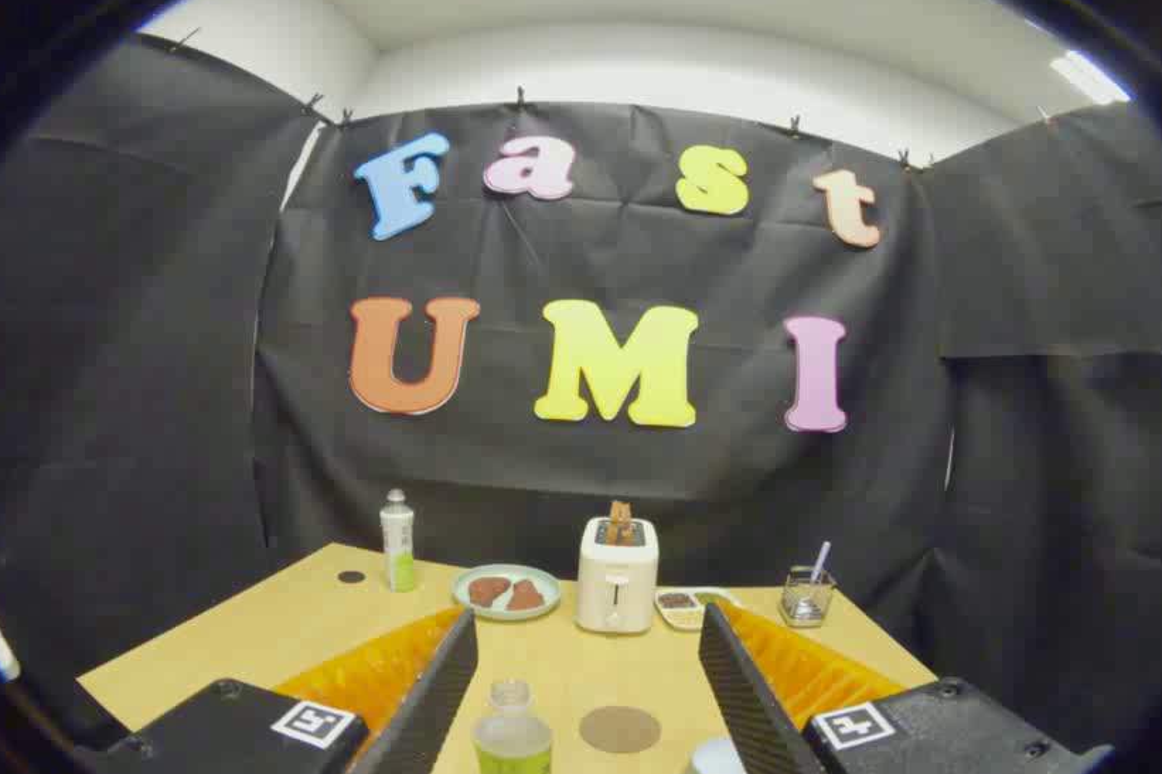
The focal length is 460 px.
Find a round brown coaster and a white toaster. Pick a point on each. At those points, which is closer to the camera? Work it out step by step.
Round brown coaster: pixel (619, 729), depth ≈ 41.4 cm
White toaster: pixel (619, 569), depth ≈ 65.3 cm
Comparison: 41.4 < 65.3
Answer: round brown coaster
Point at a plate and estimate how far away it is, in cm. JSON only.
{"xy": [511, 573], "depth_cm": 85.1}
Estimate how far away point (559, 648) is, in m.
0.609
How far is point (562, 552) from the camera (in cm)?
95.9
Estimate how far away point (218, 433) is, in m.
0.837
